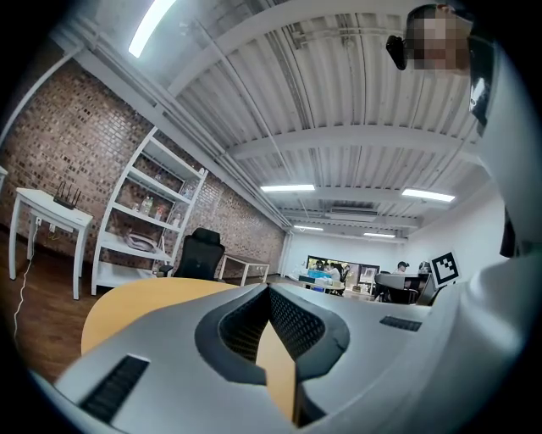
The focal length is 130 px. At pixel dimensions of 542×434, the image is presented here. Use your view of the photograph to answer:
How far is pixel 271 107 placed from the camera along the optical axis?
1.541 m

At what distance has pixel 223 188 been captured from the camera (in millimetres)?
2910

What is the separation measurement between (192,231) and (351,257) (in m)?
5.760

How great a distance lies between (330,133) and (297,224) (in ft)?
14.348

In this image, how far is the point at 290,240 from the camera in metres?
6.036

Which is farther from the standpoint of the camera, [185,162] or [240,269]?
[240,269]

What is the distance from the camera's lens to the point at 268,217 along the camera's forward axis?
4.895 m

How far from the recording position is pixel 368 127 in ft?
4.293

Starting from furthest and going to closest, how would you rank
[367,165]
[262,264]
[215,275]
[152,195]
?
1. [262,264]
2. [215,275]
3. [367,165]
4. [152,195]

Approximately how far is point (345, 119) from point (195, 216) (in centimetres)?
304.2

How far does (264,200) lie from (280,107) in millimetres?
2653

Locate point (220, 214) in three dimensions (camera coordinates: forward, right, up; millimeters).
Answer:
(2906, -1181, 61)

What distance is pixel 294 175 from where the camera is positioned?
118.69 inches

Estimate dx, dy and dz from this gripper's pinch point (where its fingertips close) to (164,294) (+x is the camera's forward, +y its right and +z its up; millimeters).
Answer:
(310, -479, -293)

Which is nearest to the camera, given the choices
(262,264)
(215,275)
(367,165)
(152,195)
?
(152,195)

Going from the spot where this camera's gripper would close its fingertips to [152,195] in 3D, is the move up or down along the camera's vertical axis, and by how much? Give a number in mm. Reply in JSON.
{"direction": "up", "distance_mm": 388}

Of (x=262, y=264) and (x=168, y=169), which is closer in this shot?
(x=168, y=169)

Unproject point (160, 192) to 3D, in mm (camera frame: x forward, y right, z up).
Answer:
(1625, -1720, 372)

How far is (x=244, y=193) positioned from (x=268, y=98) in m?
2.474

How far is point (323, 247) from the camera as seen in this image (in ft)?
17.470

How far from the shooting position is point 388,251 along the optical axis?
4.225 metres

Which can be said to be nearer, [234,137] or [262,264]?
[234,137]

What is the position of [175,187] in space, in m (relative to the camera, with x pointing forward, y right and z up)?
(1.925, -1.666, 0.507)

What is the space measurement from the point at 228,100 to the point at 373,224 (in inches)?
214.24

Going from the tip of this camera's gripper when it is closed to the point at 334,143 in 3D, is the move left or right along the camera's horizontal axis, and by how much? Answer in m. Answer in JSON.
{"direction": "right", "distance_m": 0.909}

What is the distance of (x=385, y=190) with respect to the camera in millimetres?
2410

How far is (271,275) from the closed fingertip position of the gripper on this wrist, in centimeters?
581.7
